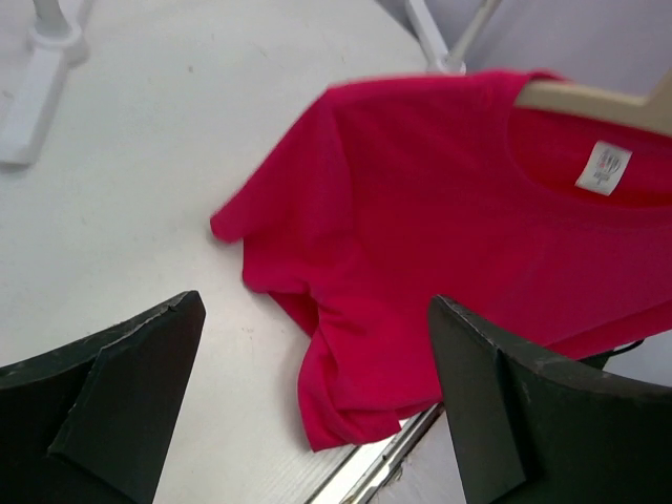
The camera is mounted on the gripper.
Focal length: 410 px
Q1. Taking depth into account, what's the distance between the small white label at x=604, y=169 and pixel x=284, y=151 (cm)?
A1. 24.0 centimetres

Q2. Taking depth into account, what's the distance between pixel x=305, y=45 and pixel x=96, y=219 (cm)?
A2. 40.6 centimetres

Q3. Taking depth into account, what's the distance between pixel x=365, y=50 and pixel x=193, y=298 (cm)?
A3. 63.5 centimetres

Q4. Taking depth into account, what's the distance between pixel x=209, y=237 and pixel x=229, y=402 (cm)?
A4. 17.5 centimetres

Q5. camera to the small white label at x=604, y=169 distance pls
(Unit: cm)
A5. 29.3 centimetres

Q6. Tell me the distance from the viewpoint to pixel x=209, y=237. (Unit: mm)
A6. 452 millimetres

